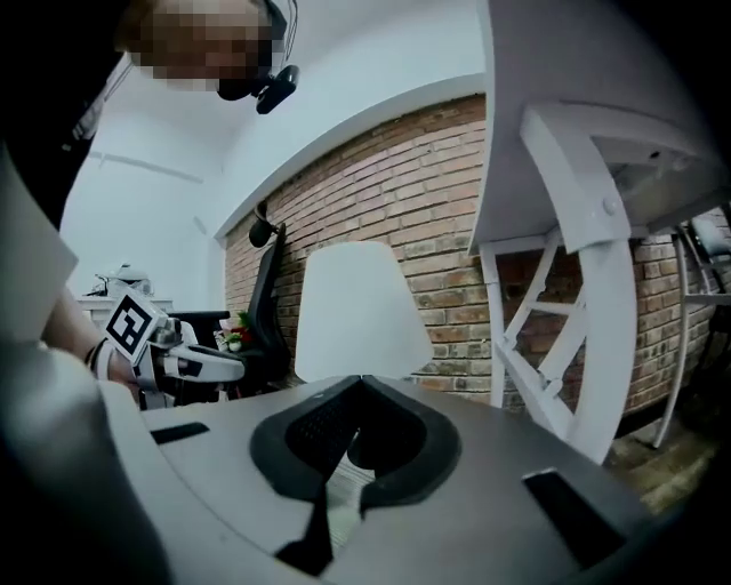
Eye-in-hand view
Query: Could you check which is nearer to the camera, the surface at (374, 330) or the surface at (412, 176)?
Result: The surface at (374, 330)
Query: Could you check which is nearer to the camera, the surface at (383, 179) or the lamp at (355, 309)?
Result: The lamp at (355, 309)
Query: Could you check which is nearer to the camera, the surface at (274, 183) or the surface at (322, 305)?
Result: The surface at (322, 305)
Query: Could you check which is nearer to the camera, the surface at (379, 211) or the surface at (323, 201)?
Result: The surface at (379, 211)
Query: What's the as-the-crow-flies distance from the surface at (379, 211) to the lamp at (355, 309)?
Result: 58.2 cm
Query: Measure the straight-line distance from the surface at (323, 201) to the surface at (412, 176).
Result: 46.0 cm
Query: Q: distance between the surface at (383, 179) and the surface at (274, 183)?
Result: 76.0 cm
